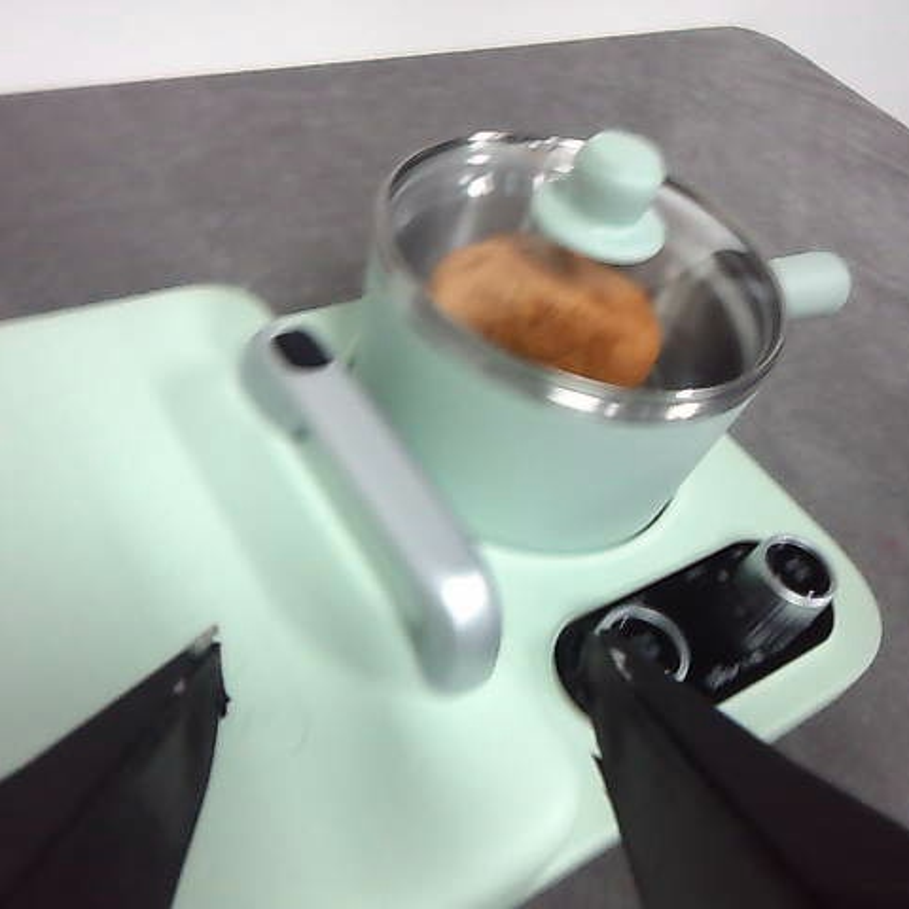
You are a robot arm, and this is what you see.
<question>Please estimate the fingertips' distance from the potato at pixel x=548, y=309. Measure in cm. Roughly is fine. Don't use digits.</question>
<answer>Twenty-two centimetres</answer>
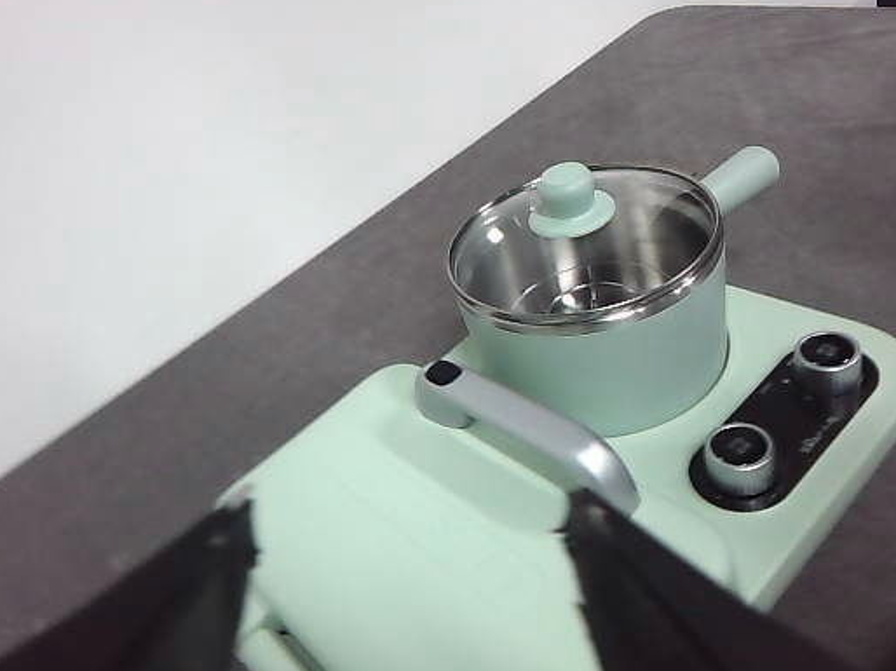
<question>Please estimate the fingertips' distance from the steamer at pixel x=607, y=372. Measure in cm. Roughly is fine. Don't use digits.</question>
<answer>Thirty-two centimetres</answer>
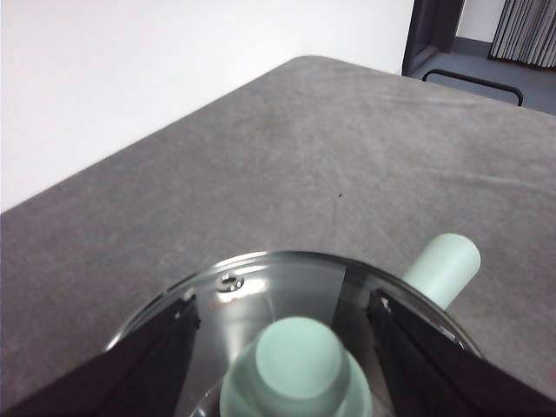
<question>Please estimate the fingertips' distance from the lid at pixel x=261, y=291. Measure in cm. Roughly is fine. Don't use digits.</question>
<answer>Seven centimetres</answer>
